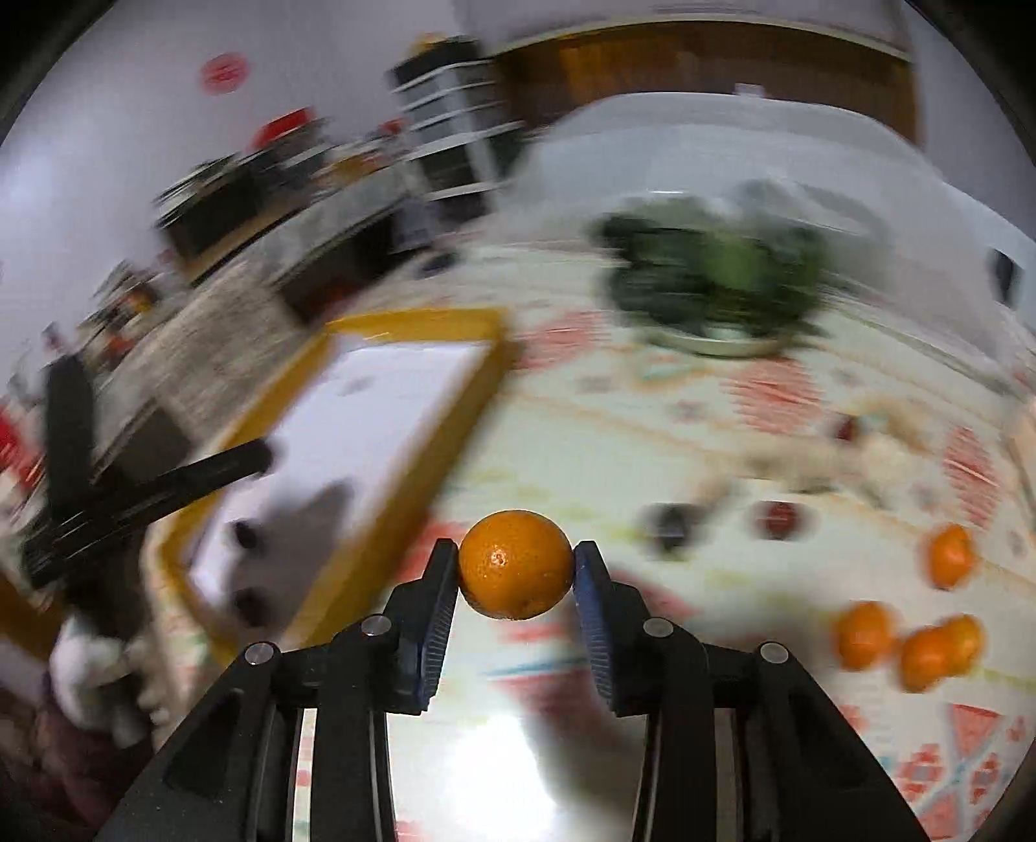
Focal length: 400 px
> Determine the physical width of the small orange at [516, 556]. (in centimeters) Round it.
3
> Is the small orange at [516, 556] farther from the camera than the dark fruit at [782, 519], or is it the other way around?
dark fruit
